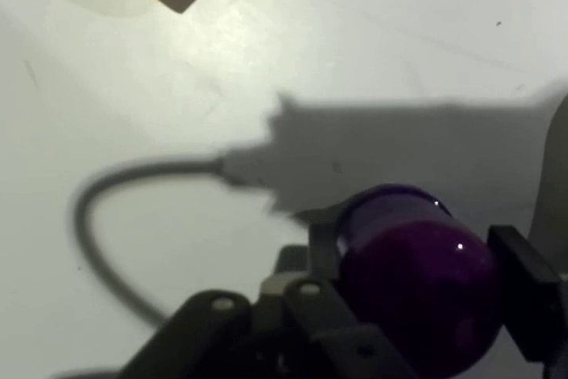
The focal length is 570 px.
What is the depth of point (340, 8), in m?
0.20
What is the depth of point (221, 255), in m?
0.21
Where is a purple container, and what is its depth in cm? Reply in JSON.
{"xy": [421, 298], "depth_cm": 14.4}
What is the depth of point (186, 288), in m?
0.21
